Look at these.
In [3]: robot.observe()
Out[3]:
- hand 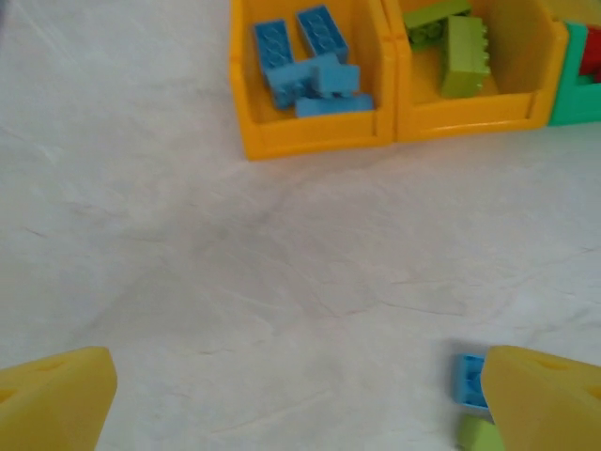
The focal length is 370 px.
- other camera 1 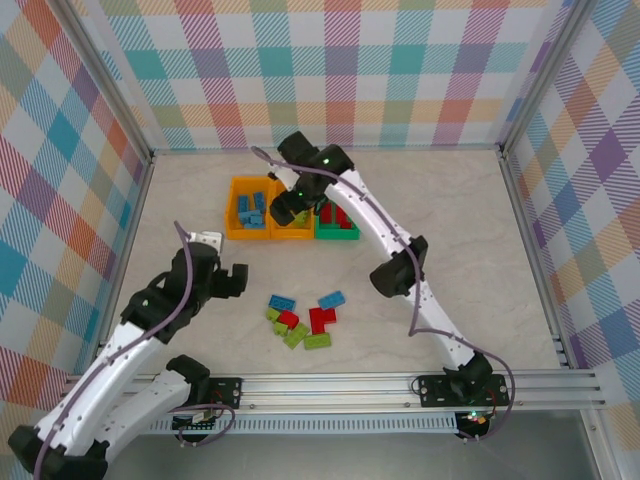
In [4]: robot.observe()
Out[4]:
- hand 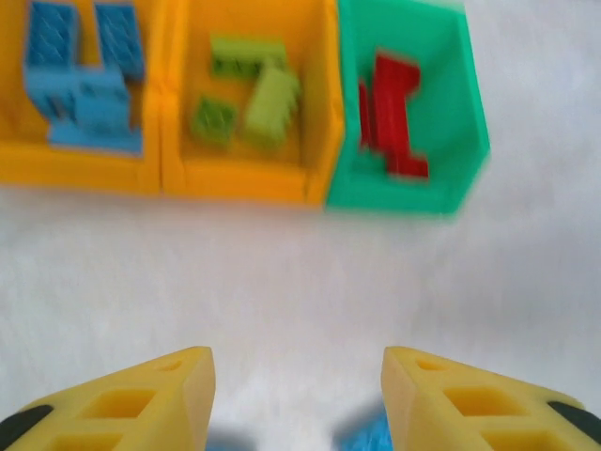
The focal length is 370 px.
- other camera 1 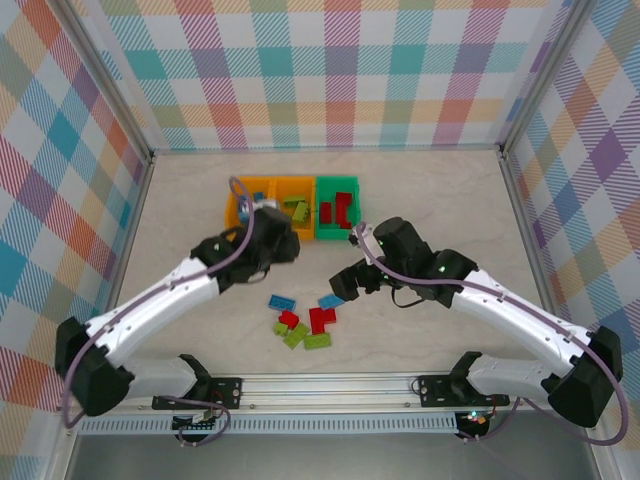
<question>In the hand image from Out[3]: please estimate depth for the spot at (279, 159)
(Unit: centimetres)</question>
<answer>about 33 centimetres</answer>
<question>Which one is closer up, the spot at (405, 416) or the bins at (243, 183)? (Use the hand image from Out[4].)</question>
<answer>the spot at (405, 416)</answer>
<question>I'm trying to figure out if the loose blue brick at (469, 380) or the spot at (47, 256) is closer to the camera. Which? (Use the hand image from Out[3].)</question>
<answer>the loose blue brick at (469, 380)</answer>
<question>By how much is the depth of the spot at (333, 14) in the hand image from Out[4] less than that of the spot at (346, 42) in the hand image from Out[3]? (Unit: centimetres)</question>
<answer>8 centimetres</answer>
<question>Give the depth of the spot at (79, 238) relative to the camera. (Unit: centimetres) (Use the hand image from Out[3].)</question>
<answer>about 31 centimetres</answer>
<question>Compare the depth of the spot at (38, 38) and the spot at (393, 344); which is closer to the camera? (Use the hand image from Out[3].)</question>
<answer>the spot at (393, 344)</answer>
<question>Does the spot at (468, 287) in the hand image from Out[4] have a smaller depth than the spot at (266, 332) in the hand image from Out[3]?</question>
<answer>no</answer>
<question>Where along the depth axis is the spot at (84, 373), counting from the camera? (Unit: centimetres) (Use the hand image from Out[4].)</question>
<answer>about 25 centimetres</answer>
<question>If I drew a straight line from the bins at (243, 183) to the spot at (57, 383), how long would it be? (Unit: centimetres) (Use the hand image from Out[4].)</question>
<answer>about 18 centimetres</answer>
